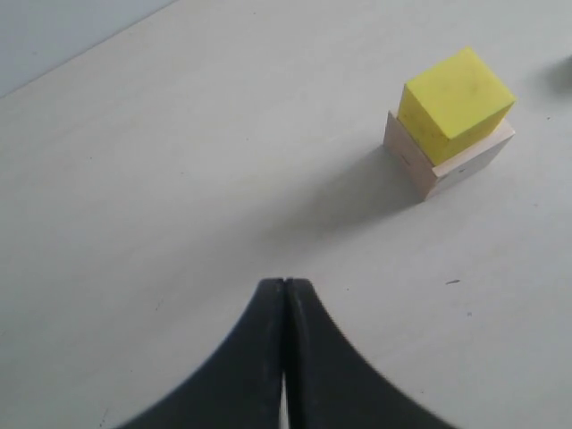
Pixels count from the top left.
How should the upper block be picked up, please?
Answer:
Grip opposite sides gently, then lift straight up.
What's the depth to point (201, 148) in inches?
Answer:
20.7 inches
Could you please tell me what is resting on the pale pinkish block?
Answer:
A yellow block
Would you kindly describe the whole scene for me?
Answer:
A yellow block sits on top of a pale pinkish block on a whitish, slightly marked surface. A dark, pointed gripper reaches in from the bottom edge, and part of something dark shows at the right edge.
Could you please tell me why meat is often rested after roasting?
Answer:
Resting helps the meat keep more of its juices when it is cut.
